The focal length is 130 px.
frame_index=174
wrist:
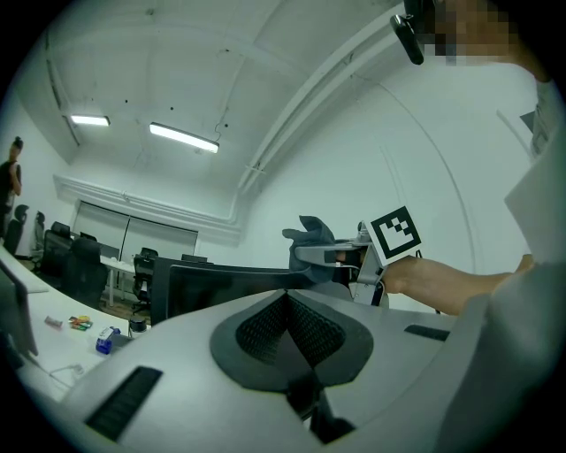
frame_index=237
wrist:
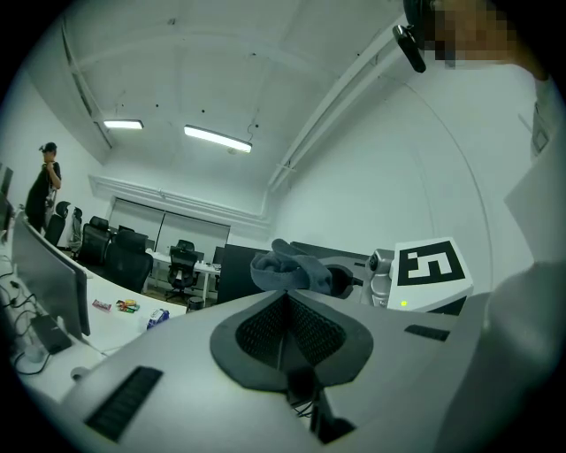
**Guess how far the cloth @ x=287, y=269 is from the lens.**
0.14 m

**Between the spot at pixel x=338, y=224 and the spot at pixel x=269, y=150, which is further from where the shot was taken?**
the spot at pixel x=269, y=150

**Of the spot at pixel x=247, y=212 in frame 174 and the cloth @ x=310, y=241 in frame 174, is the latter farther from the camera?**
no

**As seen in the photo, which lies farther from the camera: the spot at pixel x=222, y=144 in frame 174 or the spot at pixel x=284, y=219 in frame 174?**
the spot at pixel x=222, y=144 in frame 174

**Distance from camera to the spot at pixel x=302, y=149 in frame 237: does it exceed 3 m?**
no

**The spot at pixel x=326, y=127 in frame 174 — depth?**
1.40 m

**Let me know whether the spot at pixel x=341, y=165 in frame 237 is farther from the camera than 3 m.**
no

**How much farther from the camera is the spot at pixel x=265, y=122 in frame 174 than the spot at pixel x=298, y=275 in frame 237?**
1.82 m

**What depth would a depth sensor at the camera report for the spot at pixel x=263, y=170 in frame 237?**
3.29 m

